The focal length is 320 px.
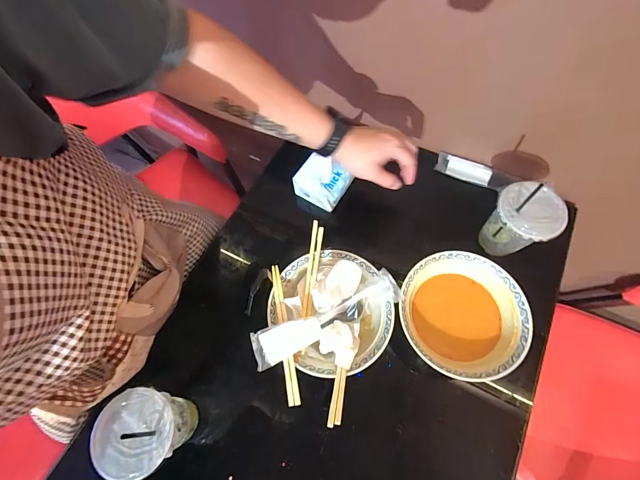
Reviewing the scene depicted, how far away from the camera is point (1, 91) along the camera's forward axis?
18.7 centimetres

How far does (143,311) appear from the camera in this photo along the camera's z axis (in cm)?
43.2

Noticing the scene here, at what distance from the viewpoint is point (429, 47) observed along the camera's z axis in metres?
0.502

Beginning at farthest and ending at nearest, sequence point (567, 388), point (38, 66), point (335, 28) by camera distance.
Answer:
point (567, 388) → point (335, 28) → point (38, 66)

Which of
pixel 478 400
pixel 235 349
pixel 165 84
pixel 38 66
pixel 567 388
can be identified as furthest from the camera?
pixel 567 388

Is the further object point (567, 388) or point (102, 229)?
point (567, 388)

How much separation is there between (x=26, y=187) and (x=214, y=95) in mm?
194

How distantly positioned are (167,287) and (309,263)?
0.698 feet

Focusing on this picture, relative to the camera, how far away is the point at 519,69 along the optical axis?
0.464 metres

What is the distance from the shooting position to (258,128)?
413mm

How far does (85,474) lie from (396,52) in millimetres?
834

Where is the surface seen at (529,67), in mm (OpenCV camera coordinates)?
(302, -249, 457)

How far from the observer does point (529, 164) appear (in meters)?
0.597

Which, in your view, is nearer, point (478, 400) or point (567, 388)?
point (478, 400)

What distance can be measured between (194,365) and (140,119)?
717 millimetres

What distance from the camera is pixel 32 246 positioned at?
23.2cm

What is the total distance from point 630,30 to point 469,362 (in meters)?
0.470

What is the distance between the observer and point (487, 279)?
19.64 inches

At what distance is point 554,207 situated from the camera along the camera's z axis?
48.2 cm

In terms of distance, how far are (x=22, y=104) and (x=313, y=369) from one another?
0.403m

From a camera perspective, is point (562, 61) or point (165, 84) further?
point (562, 61)

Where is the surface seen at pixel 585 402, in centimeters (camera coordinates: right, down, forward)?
(64.7, 39.6, 77.1)

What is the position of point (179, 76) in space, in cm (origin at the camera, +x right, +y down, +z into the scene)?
(-14.3, -16.7, 32.3)
